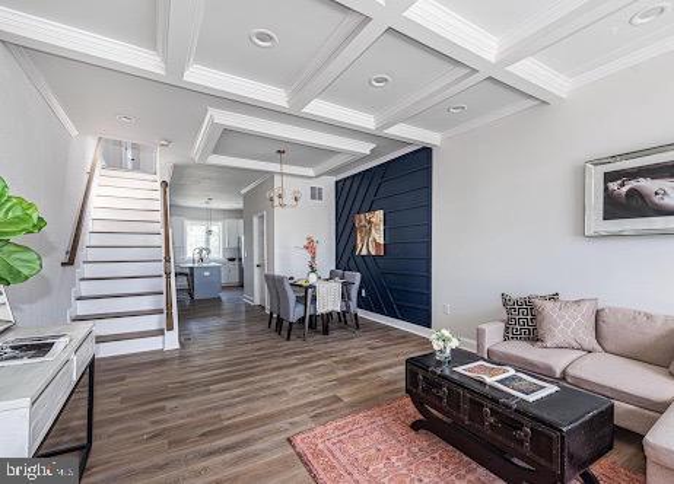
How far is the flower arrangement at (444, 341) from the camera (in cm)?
217.0
